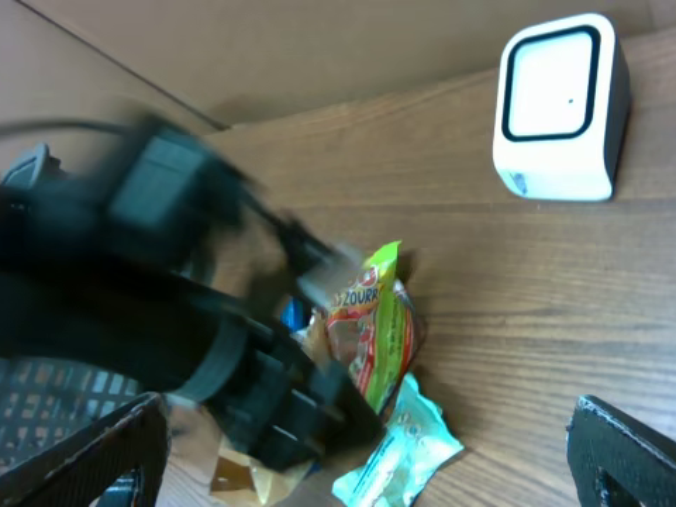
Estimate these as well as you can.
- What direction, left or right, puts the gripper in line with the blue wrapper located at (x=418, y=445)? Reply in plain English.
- From the hand's current position, the blue wrapper located at (x=418, y=445) is to the right.
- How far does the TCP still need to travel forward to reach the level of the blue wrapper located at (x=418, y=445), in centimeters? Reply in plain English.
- The gripper's remaining advance to be level with the blue wrapper located at (x=418, y=445) is 20.3 cm.
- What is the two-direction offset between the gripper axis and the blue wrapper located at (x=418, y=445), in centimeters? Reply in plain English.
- The in-plane displacement from the gripper axis to the blue wrapper located at (x=418, y=445) amounts to 4.2 cm right and 23.0 cm down.
